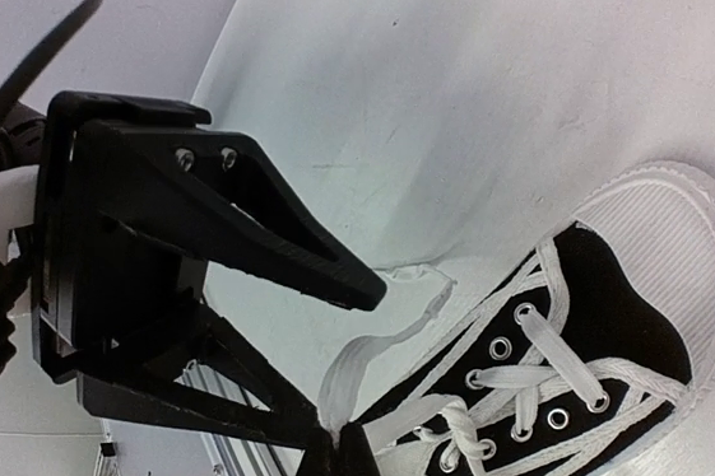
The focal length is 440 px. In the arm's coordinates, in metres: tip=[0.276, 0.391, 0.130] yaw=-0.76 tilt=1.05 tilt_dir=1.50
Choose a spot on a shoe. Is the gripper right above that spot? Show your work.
Shoe: pixel (622, 318)
Where the gripper would land: (495, 398)
Error right in the image ≈ 0.044 m
Error up in the image ≈ 0.024 m
Image right, in the arm's axes = (cos(yaw), sin(yaw)) = (cos(-0.76), sin(-0.76)) = (0.725, -0.689)
Image up, in the arm's axes = (-sin(yaw), cos(yaw)) = (0.689, 0.725)
Move = error right * image right + error up * image up = 0.044 * (0.725, -0.689) + 0.024 * (0.689, 0.725) = (0.048, -0.013) m
Target = tip + move = (0.276, 0.391) + (0.048, -0.013) = (0.324, 0.378) m
Distance to move = sqrt(0.048^2 + (-0.013)^2) = 0.050 m
Lined up (within 0.02 m)? 0.050 >= 0.02, so no
